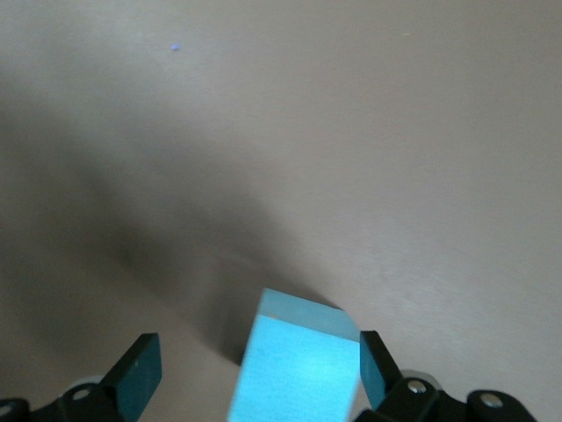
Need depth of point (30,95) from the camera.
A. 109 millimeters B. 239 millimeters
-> B. 239 millimeters
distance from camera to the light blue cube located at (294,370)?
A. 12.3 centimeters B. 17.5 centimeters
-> B. 17.5 centimeters
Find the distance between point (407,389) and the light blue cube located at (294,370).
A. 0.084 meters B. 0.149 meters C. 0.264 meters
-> A. 0.084 meters
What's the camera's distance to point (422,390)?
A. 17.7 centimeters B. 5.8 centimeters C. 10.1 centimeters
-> C. 10.1 centimeters
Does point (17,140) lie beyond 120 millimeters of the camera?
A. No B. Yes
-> B. Yes
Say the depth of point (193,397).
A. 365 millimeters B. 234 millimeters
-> B. 234 millimeters
